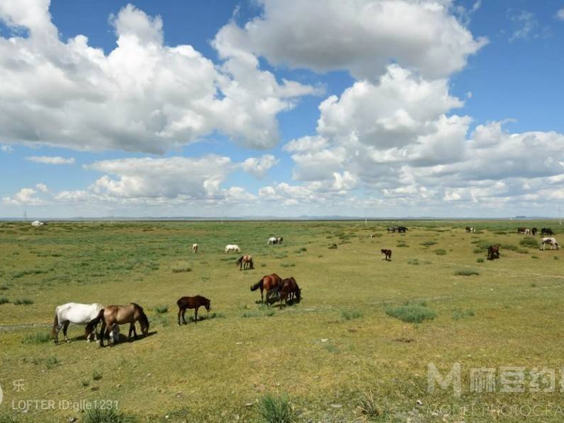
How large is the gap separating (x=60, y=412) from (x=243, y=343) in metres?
5.26

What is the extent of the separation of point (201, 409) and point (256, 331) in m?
5.17

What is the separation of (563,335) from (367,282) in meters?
13.9

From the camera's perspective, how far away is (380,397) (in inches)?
307

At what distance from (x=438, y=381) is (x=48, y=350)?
1290cm

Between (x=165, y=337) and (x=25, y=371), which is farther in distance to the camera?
(x=165, y=337)

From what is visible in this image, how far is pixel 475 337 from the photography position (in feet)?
37.3

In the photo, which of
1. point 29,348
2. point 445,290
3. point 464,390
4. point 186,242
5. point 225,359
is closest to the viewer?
point 464,390

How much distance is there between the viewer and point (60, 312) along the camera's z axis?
42.9 ft

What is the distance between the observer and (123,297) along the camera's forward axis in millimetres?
21601

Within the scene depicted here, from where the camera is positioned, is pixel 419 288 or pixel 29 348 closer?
pixel 29 348

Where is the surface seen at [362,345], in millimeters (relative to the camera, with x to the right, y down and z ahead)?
(2548, 4283, 10885)

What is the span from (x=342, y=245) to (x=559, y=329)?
40000mm

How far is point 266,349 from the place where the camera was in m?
10.6

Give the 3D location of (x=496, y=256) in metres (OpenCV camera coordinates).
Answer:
(22.33, 4.79, 35.84)

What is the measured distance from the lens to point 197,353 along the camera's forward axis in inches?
425

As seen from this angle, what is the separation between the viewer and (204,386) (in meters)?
8.61

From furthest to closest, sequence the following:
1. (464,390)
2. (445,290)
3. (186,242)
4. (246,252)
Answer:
(186,242)
(246,252)
(445,290)
(464,390)

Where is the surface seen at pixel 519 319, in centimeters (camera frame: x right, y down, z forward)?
(936, 429, 1361)

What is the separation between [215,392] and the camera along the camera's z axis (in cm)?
829

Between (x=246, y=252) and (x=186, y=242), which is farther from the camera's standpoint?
(x=186, y=242)

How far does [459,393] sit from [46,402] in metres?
9.98

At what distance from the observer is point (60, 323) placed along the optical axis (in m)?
13.1
